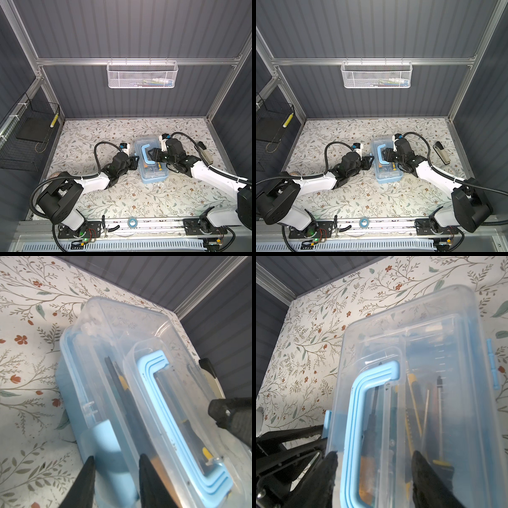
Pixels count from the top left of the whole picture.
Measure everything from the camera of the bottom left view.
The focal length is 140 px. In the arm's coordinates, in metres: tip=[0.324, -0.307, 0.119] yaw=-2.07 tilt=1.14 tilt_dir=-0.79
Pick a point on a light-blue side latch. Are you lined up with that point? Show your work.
Light-blue side latch: pixel (107, 437)
Where the gripper would land if it went straight down: (115, 464)
Error right in the picture ≈ -0.011 m
Error up in the picture ≈ 0.013 m
Picture right, in the arm's axes = (cos(yaw), sin(yaw)) = (cos(-2.07), sin(-2.07)) = (-0.479, -0.878)
Picture up, in the arm's axes = (-sin(yaw), cos(yaw)) = (0.878, -0.479)
Move = error right × picture right + error up × picture up = -0.011 × (-0.479, -0.878) + 0.013 × (0.878, -0.479) = (0.017, 0.003) m
New position = tip + move = (0.324, -0.307) + (0.017, 0.003) = (0.341, -0.304) m
Distance to move = √(0.017² + 0.003²) = 0.017 m
Lined up (within 0.02 m)? 0.017 < 0.02, so yes
